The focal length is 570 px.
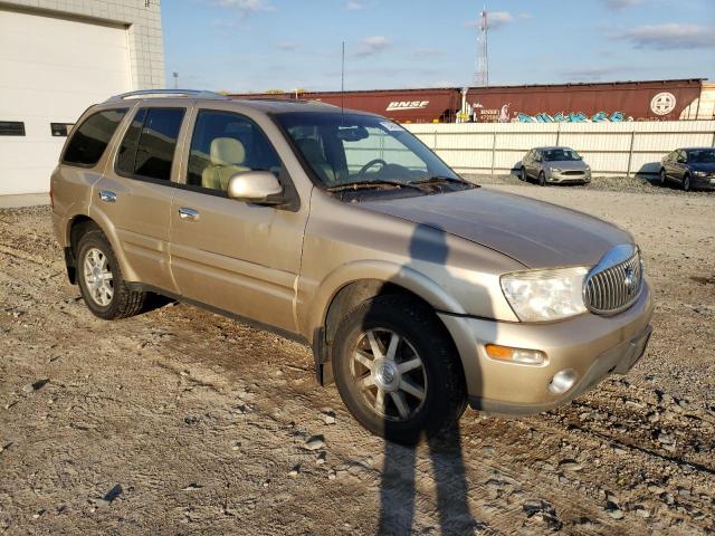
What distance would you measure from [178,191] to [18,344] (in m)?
1.86

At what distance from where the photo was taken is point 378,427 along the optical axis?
10.3ft

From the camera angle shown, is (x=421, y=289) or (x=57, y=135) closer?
(x=421, y=289)

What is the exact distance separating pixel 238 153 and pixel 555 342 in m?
2.35

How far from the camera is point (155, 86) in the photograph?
51.0ft

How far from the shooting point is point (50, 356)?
4.25 metres

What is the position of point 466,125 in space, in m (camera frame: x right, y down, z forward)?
(5.32, -6.95, 27.84)

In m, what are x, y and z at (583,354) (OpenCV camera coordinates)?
(1.07, 0.41, 2.70)

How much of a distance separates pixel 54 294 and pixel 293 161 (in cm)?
375

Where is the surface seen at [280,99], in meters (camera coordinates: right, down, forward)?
(-0.57, -1.25, 4.26)

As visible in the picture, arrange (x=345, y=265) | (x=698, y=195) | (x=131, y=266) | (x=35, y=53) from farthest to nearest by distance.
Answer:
(x=698, y=195) > (x=35, y=53) > (x=131, y=266) > (x=345, y=265)

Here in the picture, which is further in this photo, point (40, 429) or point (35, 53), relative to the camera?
point (35, 53)

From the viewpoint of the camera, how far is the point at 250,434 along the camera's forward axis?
3.18 meters

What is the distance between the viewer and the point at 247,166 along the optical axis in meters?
3.72

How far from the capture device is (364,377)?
3.18 meters

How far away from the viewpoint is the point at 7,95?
12.9 meters

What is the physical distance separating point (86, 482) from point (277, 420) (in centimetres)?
104

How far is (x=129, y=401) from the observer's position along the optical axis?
11.8ft

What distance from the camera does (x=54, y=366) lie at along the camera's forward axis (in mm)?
4078

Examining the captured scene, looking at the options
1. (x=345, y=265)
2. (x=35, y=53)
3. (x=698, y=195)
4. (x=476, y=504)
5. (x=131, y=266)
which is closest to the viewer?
(x=476, y=504)

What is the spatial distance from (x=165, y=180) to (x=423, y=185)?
73.8 inches

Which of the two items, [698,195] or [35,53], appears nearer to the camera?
[35,53]

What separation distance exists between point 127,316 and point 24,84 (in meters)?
11.0
